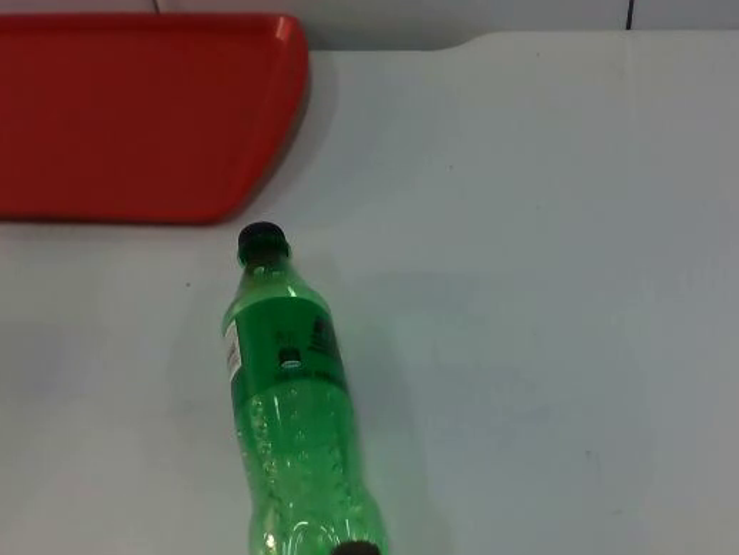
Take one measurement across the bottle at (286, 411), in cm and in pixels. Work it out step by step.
True span ≈ 5.6 cm
Endpoints: (235, 424), (349, 396)
Span in the image = √((349 - 235)² + (424 - 396)²) = 117 px
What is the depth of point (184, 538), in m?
0.441
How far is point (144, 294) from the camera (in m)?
0.556
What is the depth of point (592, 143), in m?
0.632
